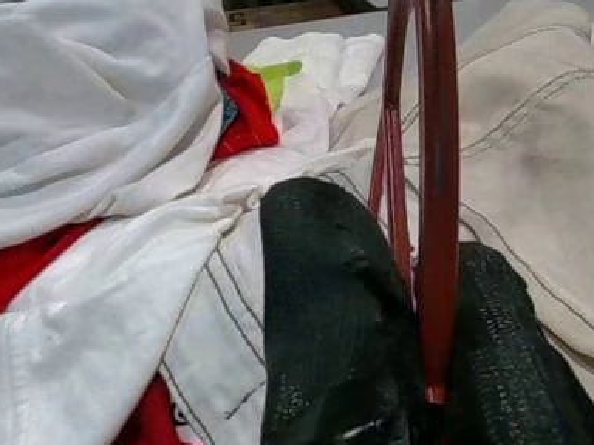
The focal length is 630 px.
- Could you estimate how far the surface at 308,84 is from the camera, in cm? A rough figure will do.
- Maybe 49 cm.
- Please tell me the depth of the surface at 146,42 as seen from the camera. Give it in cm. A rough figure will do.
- 31 cm from the camera.
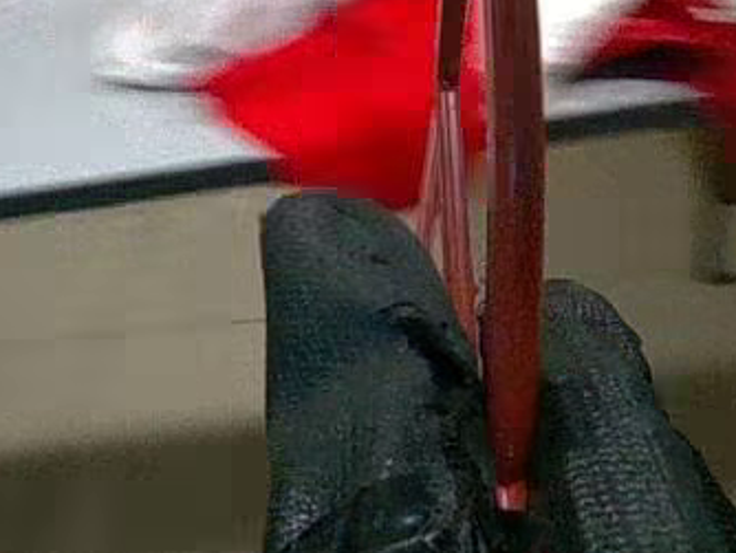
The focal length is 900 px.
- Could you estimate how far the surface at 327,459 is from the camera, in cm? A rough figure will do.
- Maybe 6 cm.
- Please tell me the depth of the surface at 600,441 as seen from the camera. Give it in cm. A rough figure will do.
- 6 cm from the camera.
